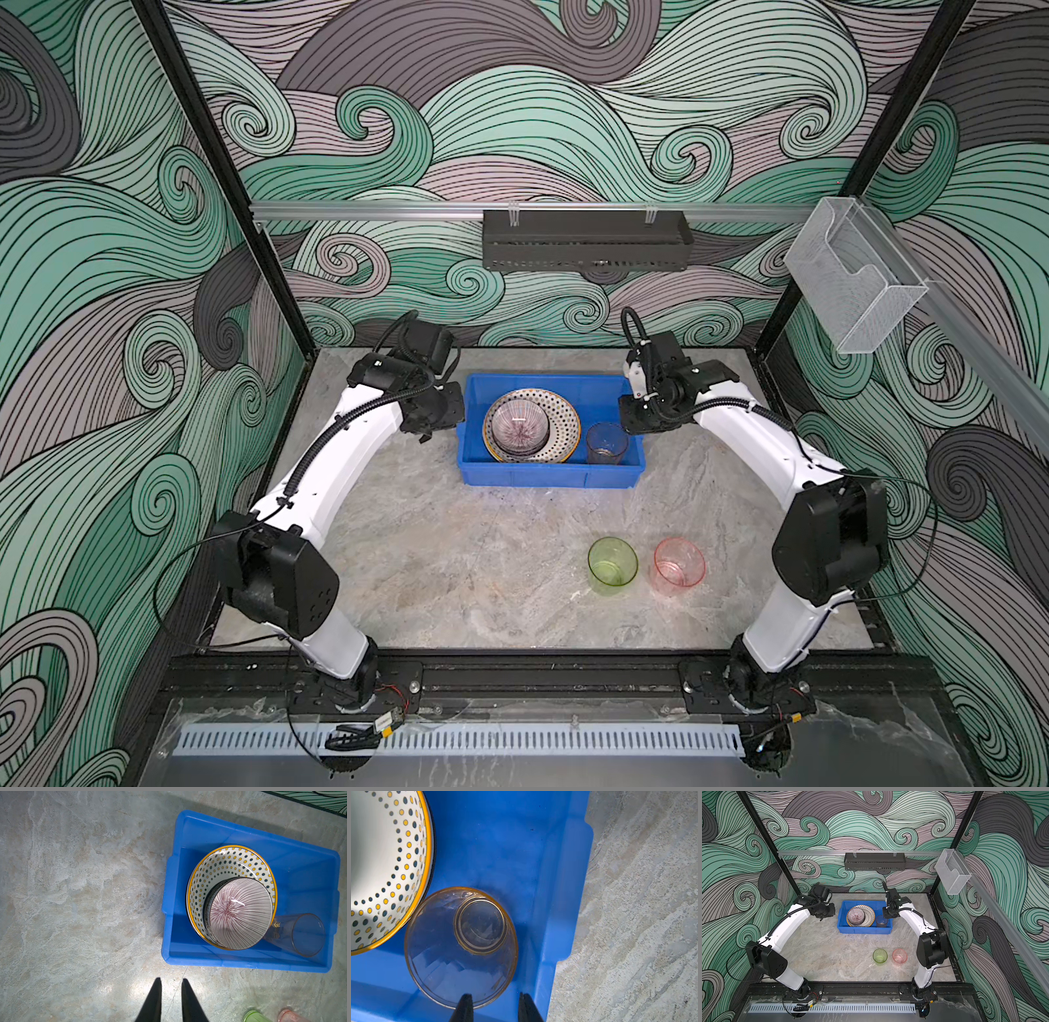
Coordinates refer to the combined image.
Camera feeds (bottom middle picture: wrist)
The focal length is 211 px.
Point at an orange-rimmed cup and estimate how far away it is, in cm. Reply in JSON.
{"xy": [462, 948], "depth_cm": 15.2}
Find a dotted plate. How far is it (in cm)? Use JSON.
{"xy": [367, 798], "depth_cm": 21.7}
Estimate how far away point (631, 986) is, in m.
0.231
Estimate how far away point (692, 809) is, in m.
0.221
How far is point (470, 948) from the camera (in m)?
0.151
